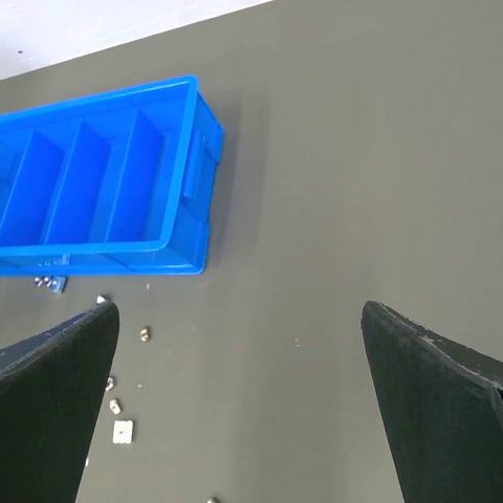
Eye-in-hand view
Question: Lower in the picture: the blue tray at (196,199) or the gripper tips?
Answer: In the picture, the gripper tips appear lower than the blue tray at (196,199).

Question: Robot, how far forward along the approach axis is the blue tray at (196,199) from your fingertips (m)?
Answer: Only counting the approach direction, the blue tray at (196,199) is forward of the fingertip plane by 0.238 m.

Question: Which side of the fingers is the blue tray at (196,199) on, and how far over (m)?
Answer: The side offset from the fingertips to the blue tray at (196,199) works out to 0.050 m left.

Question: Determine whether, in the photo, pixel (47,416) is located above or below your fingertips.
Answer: Pixel (47,416) appears below the fingertips in the photo.

